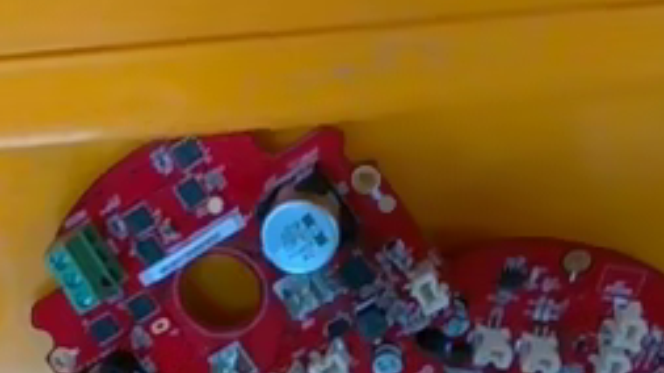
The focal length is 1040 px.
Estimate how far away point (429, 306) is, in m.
0.22
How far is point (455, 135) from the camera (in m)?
0.23
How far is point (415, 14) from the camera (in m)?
0.16
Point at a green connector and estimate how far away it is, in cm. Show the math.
Location: (85, 269)
Edges: (64, 236), (106, 300)
Apparent span = √((106 − 64)² + (300 − 236)²) = 77 px
Physical span ≈ 1.7 cm
Depth = focal length × physical span / apparent span = 1040 × 1.7 / 77 = 23.0 cm
